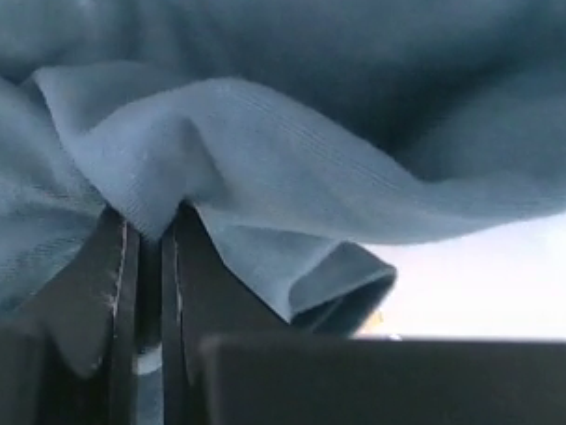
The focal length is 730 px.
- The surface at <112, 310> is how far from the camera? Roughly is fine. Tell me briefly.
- Seen from the camera, the surface at <112, 310> lies at a depth of 0.09m.
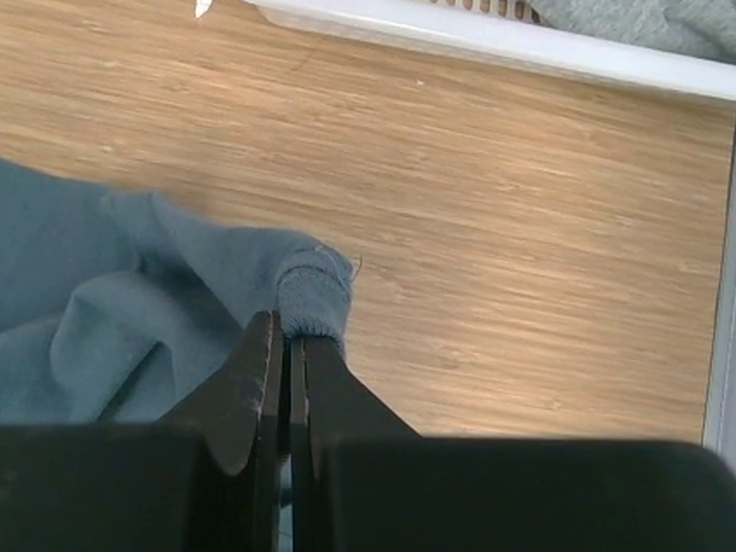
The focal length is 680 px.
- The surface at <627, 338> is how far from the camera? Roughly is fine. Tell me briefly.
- Seen from the camera, the surface at <627, 338> lies at a depth of 0.37m.
